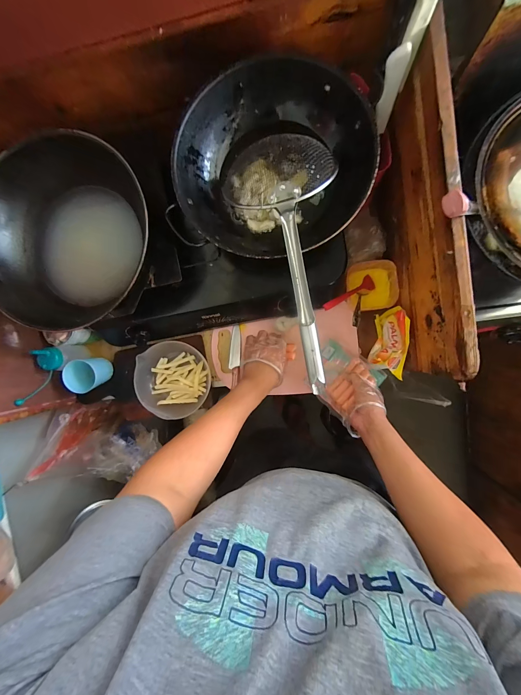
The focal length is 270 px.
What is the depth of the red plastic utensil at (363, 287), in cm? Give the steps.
Edges: (325, 310), (371, 278)
Physical span ≈ 11.6 cm
Apparent span = √((371 − 325)² + (310 − 278)²) = 56 px
Depth = focal length × physical span ÷ apparent span = 270 × 11.6 ÷ 56 = 55.9 cm
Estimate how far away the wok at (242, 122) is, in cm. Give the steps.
Edges: (171, 157), (379, 157)
Physical span ≈ 34.4 cm
Apparent span = 379 − 171 = 208 px
Depth = focal length × physical span ÷ apparent span = 270 × 34.4 ÷ 208 = 44.7 cm
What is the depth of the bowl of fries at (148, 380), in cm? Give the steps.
Edges: (172, 340), (172, 420)
Physical span ≈ 18.6 cm
Apparent span = 420 − 340 = 80 px
Depth = focal length × physical span ÷ apparent span = 270 × 18.6 ÷ 80 = 62.8 cm
